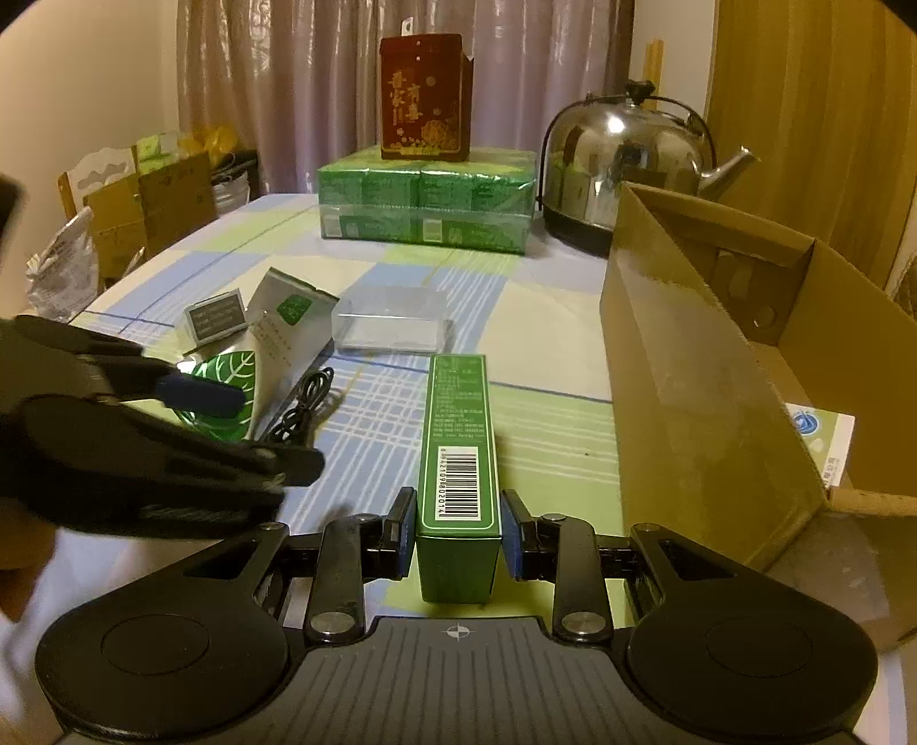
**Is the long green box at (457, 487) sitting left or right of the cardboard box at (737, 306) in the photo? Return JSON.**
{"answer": "left"}

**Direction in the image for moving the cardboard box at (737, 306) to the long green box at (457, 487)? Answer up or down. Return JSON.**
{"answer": "down"}

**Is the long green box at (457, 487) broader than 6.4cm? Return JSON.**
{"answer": false}

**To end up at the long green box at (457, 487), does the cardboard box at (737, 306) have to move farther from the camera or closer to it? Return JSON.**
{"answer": "closer"}

